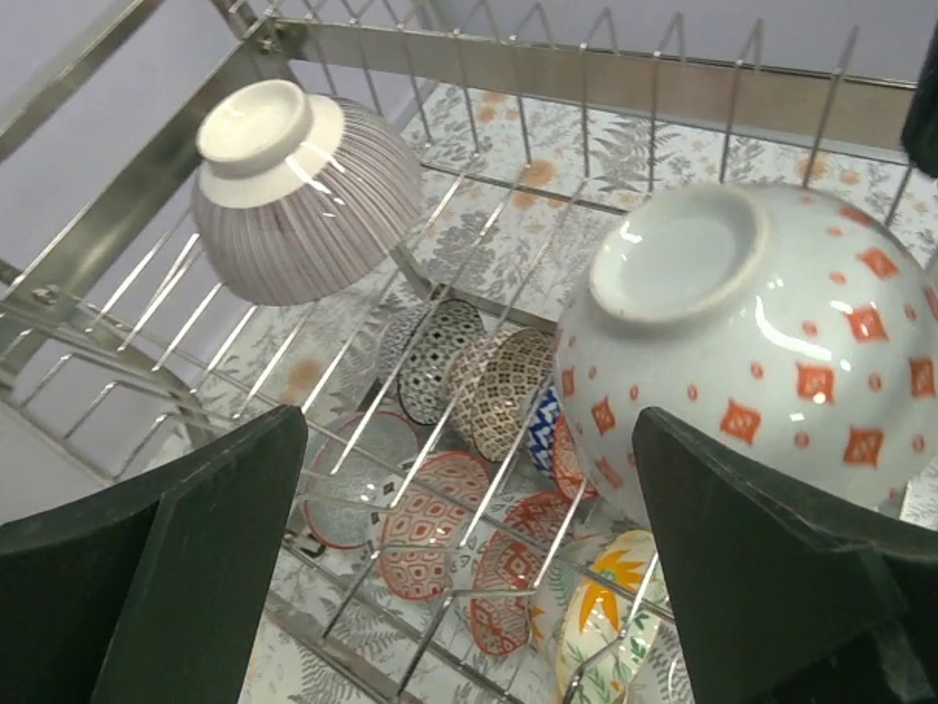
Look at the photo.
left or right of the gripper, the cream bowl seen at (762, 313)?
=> right
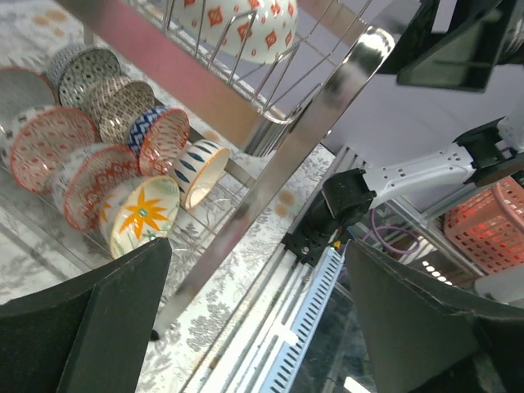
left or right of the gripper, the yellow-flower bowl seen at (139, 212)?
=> left
